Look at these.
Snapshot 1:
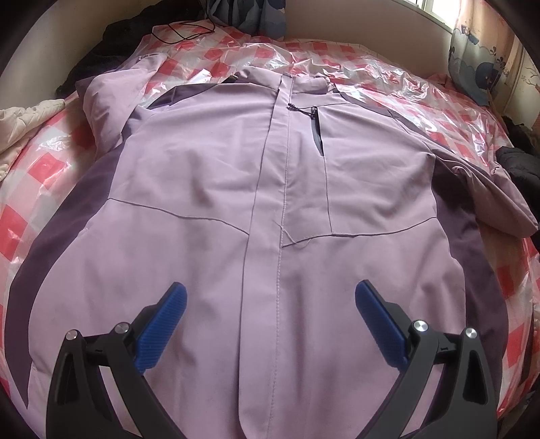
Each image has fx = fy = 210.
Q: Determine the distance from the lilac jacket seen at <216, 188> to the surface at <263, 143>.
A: approx 9.4 cm
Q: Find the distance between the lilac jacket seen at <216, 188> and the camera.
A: Around 17.9 cm.
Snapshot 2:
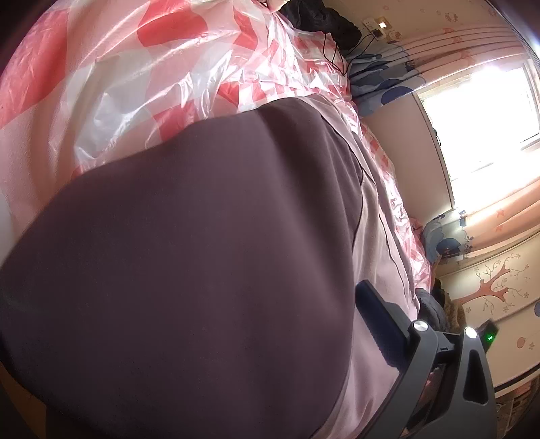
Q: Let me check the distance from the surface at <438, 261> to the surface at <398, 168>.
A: They're about 79.7 cm apart.
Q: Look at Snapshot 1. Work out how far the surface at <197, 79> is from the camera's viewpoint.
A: 40.5 cm from the camera.
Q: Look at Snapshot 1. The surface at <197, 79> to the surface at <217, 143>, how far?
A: Roughly 34.4 cm.
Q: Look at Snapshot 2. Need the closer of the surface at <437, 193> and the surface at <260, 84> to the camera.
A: The surface at <260, 84> is nearer.
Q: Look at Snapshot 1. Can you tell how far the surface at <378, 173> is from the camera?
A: Approximately 20.3 cm.
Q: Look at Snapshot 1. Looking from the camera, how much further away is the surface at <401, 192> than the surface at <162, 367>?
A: Roughly 9.5 cm.
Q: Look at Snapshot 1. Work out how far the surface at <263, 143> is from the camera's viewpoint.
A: Roughly 23.4 cm.
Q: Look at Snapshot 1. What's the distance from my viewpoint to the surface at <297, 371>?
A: Somewhere near 10.0 cm.
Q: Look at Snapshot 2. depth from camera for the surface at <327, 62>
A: It's roughly 56.7 cm from the lens.
